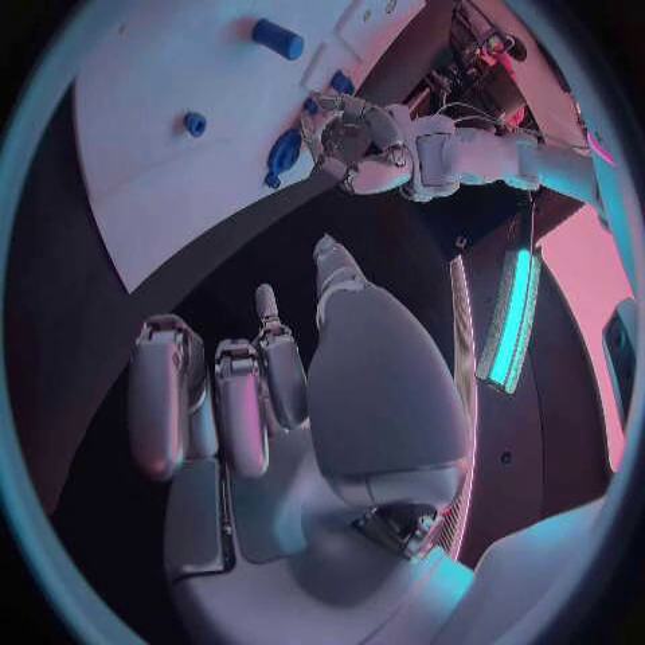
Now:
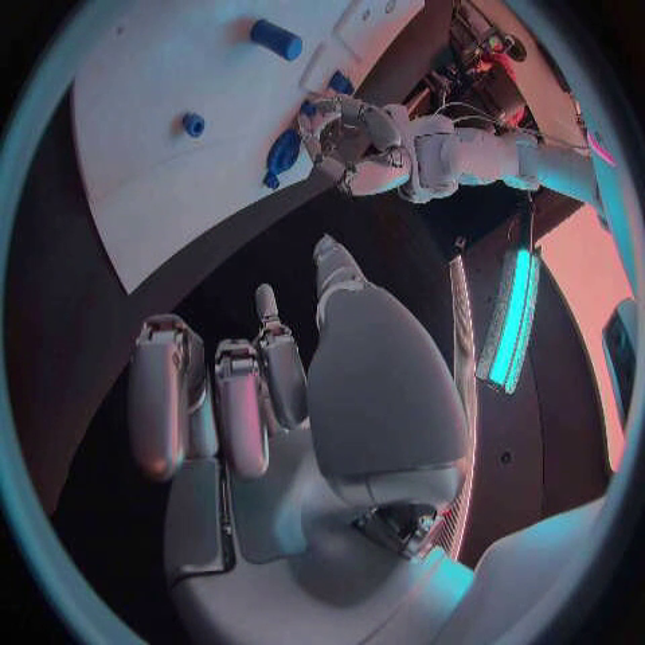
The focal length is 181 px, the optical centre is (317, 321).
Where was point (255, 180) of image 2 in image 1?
[257, 180]
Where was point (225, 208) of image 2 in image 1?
[225, 208]
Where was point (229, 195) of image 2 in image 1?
[229, 195]
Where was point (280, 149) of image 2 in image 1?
[281, 149]
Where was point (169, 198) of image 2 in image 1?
[170, 197]
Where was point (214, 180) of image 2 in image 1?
[215, 180]
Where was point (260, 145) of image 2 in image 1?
[261, 145]
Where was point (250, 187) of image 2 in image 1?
[252, 186]
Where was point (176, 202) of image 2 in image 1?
[177, 201]
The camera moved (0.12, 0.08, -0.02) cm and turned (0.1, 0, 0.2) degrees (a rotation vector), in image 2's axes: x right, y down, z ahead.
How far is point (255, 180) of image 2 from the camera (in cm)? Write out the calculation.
Match in image 1: (257, 180)
Lens distortion: too large to triangulate
Depth by eye: about 23.0 cm
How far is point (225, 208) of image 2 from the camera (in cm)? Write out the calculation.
Match in image 1: (225, 208)
Lens distortion: too large to triangulate
Depth by eye: about 21.7 cm
